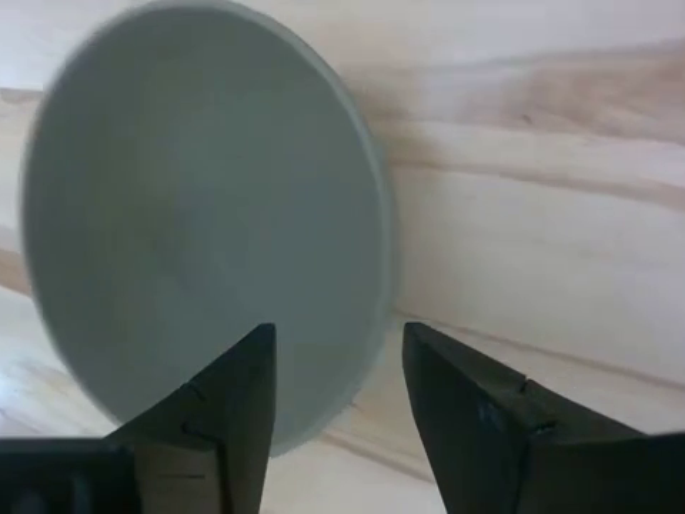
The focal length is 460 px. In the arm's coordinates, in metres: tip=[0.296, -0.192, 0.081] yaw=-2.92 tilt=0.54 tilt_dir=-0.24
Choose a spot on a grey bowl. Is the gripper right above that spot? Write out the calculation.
Grey bowl: pixel (201, 214)
Going straight down, the gripper lands at: (426, 279)
Offset right in the picture ≈ -0.090 m
Offset up in the picture ≈ 0.025 m
Picture right, in the arm's axes = (cos(yaw), sin(yaw)) = (cos(-2.92), sin(-2.92)) = (-0.976, -0.220)
Picture up, in the arm's axes = (-sin(yaw), cos(yaw)) = (0.220, -0.976)
Move = offset right · picture right + offset up · picture up = -0.090 · (-0.976, -0.220) + 0.025 · (0.220, -0.976) = (0.093, -0.005) m
Target = tip + move = (0.296, -0.192) + (0.093, -0.005) = (0.389, -0.197) m
Distance to move = √(0.093² + (-0.005)²) = 0.093 m
Lined up (within 0.02 m)? 0.093 ≥ 0.02, so no
